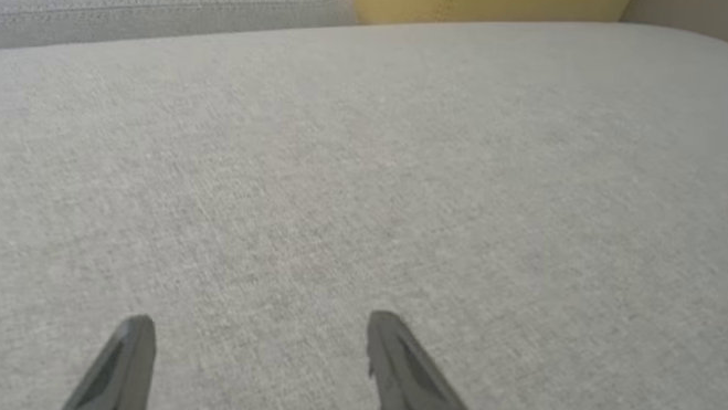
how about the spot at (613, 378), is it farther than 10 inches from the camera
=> No.
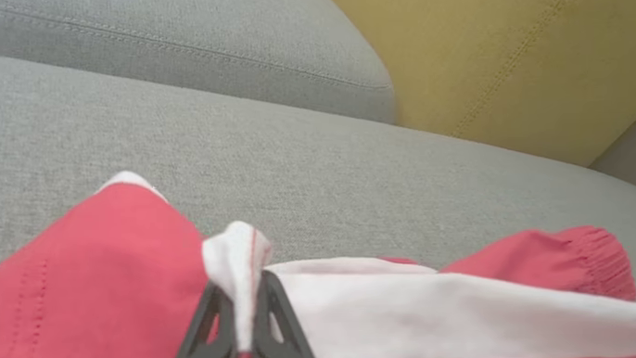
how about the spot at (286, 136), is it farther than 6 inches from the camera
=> Yes.
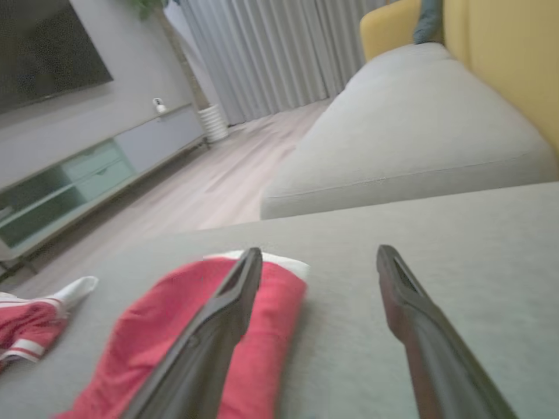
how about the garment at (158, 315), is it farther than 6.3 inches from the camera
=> Yes.
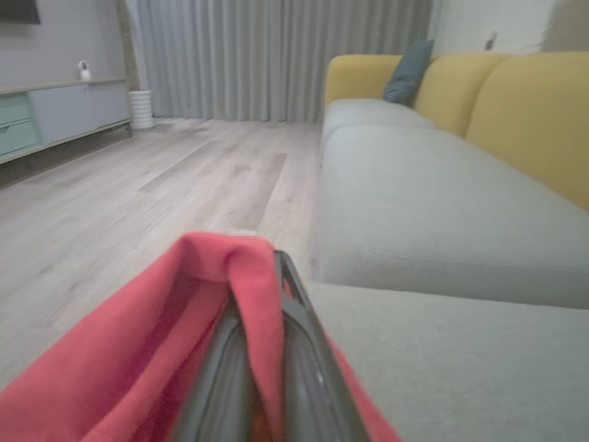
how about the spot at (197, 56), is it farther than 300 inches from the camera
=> No.
